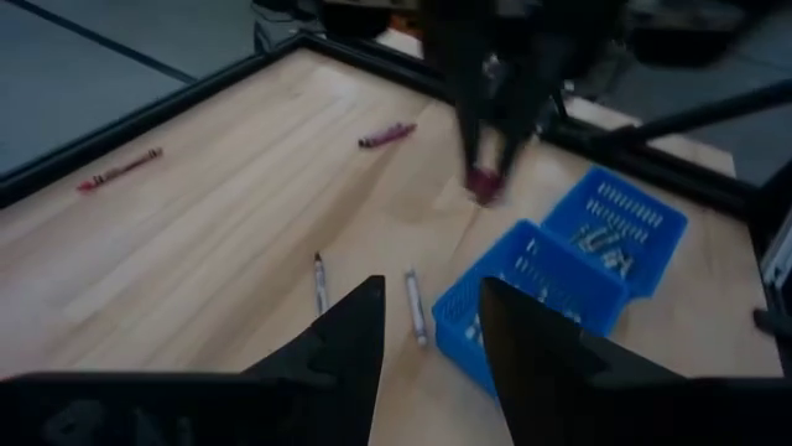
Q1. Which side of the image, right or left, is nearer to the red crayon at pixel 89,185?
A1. left

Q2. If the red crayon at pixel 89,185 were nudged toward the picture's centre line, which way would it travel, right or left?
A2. right

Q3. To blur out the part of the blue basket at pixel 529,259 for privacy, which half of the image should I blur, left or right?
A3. right

